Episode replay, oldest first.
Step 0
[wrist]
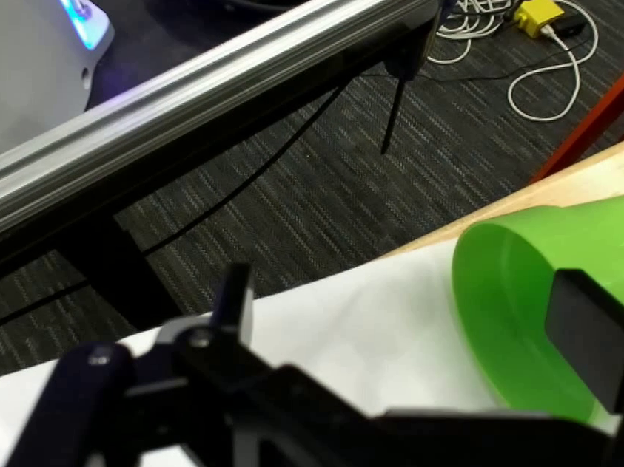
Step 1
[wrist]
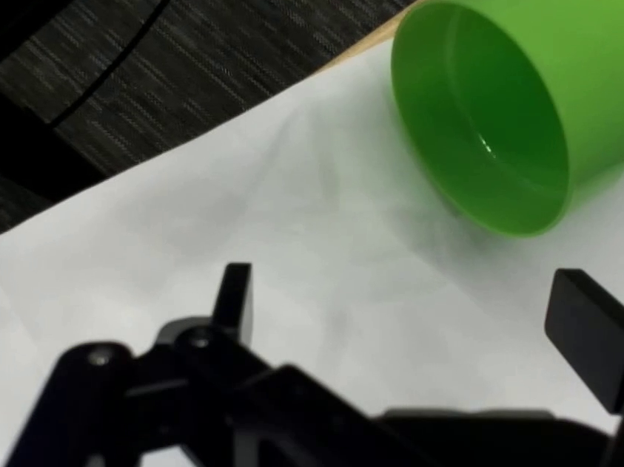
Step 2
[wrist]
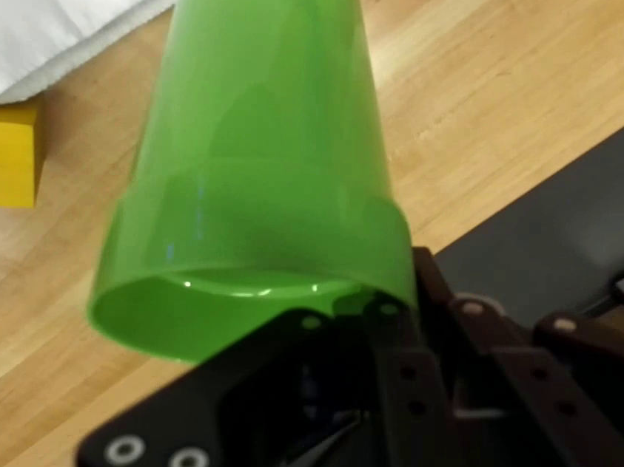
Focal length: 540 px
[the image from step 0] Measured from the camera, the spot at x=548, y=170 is 113 centimetres away.
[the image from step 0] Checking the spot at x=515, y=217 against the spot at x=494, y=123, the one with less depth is the spot at x=515, y=217.
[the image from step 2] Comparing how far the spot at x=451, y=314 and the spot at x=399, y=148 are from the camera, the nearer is the spot at x=451, y=314.
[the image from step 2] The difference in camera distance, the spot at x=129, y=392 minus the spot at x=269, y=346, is 38 centimetres.
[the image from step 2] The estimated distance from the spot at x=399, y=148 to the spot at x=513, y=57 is 10 centimetres.
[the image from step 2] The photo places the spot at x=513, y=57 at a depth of 38 centimetres.
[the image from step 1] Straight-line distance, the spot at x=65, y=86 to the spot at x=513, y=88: 131 centimetres.
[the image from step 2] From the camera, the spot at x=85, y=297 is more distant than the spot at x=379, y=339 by 30 centimetres.
